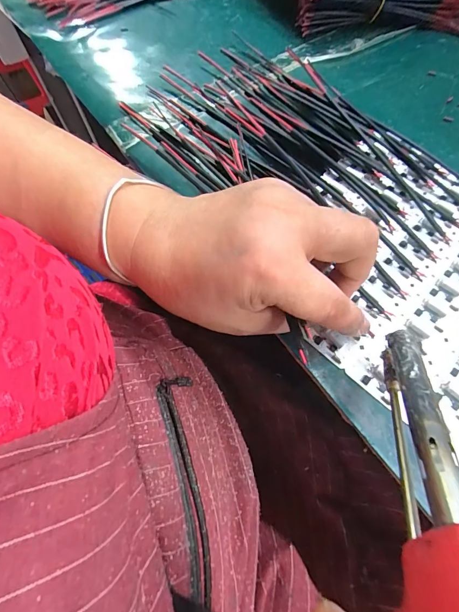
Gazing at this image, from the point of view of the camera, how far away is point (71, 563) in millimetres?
112

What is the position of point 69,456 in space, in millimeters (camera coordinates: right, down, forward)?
(-56, 53, 123)

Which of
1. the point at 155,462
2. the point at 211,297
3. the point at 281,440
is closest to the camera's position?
the point at 211,297

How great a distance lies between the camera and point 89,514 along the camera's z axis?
0.405ft

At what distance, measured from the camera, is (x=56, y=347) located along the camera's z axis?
13.4 centimetres

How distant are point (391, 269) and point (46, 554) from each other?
23.0 cm

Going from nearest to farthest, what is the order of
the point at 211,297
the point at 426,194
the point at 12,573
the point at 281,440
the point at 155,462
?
1. the point at 12,573
2. the point at 211,297
3. the point at 155,462
4. the point at 426,194
5. the point at 281,440

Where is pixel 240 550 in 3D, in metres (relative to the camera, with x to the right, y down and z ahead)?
(0.008, 0.158, 0.228)

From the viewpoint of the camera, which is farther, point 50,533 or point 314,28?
point 314,28

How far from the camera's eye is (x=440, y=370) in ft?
0.660

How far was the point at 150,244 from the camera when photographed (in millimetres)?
183

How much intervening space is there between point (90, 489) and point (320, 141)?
0.287m

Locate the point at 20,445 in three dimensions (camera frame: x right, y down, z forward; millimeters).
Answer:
(-65, 43, 108)

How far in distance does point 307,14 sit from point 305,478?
0.453 meters

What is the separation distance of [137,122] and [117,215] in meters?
0.160

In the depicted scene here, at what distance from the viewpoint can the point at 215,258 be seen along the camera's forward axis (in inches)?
6.14

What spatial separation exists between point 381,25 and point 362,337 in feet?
1.188

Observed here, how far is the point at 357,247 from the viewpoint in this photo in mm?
158

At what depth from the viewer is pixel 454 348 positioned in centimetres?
20.6

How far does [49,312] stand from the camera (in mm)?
139

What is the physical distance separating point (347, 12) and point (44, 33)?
1.098 ft

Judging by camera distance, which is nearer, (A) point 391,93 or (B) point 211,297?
(B) point 211,297

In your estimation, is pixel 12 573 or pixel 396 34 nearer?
pixel 12 573
